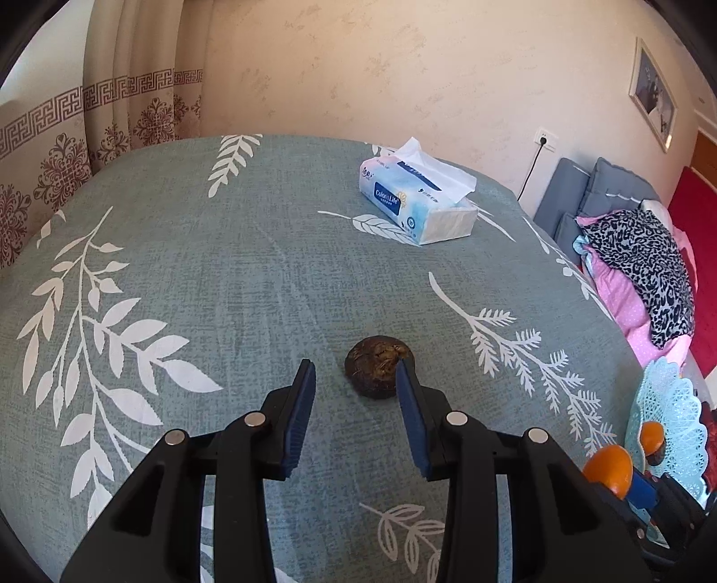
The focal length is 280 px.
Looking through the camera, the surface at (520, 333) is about 22.2 cm away.
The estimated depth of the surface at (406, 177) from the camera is 28.6 cm.
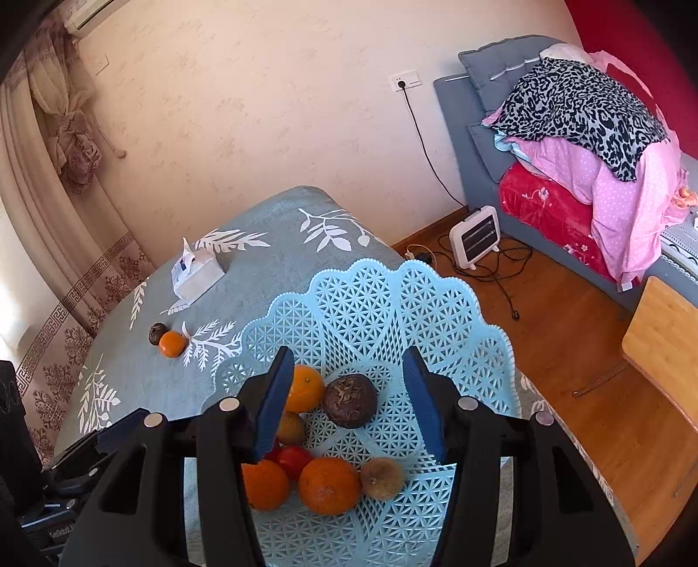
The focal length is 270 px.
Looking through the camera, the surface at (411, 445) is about 14.6 cm away.
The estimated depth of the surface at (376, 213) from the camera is 138.9 cm.
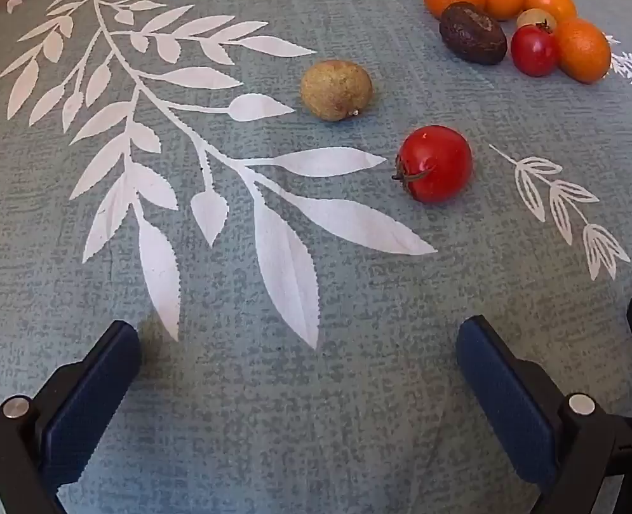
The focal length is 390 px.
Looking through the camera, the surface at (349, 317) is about 11.8 cm away.
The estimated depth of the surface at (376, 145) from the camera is 15.2 cm.
